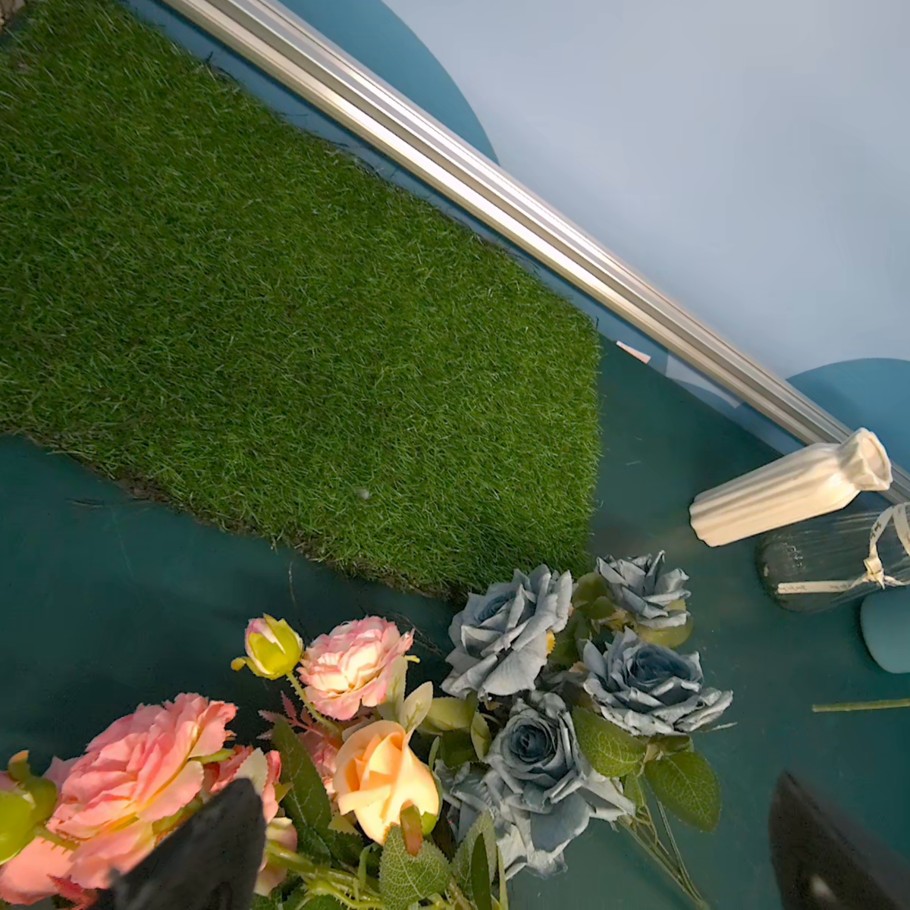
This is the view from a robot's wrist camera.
(1) Estimate the camera's range to the white ribbed vase.
Solution: about 45.6 cm
(2) From the jaws, how far left or right is the white ribbed vase?
Solution: right: 25.6 cm
